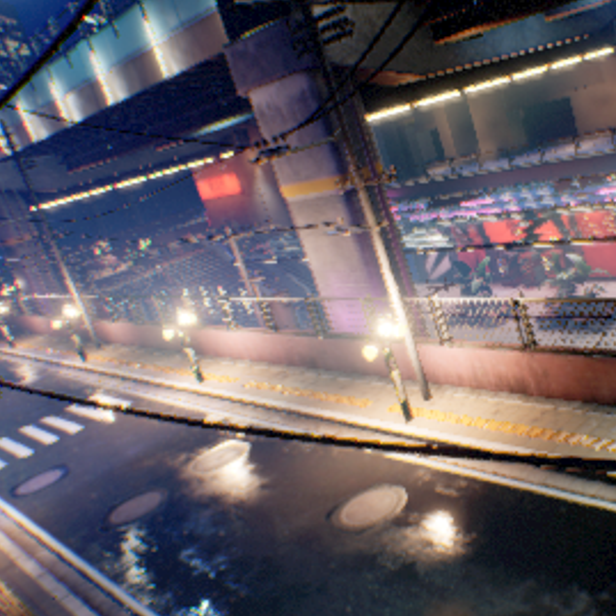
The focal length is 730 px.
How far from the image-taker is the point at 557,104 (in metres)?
63.4

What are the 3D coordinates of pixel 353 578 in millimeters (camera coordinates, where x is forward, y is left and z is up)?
(11598, -800, -4175)

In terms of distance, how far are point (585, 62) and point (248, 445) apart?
170 feet

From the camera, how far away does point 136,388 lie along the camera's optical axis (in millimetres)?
27124

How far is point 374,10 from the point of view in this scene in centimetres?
1956

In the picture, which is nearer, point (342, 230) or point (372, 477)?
point (372, 477)

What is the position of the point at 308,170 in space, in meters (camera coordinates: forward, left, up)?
(20.86, -0.16, 3.86)

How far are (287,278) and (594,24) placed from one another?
32654mm

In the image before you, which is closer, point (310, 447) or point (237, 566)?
point (237, 566)

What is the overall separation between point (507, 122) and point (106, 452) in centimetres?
5518

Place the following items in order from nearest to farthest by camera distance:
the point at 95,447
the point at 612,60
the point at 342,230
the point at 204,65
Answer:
the point at 342,230
the point at 95,447
the point at 204,65
the point at 612,60

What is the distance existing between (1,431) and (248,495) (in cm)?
1456

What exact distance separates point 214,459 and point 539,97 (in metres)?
54.8

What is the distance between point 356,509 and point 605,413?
4.96m

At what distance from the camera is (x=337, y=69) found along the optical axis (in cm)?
1934

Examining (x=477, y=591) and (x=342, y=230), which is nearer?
(x=477, y=591)

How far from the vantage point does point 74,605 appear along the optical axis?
45.0 feet

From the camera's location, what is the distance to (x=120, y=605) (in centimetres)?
1354

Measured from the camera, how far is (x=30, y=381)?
33.9m

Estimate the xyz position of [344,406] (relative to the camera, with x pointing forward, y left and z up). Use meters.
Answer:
(18.06, -1.02, -2.35)

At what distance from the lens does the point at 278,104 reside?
68.1 feet

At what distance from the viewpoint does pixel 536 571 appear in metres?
9.98

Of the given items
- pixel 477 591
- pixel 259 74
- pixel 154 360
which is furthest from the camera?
pixel 154 360
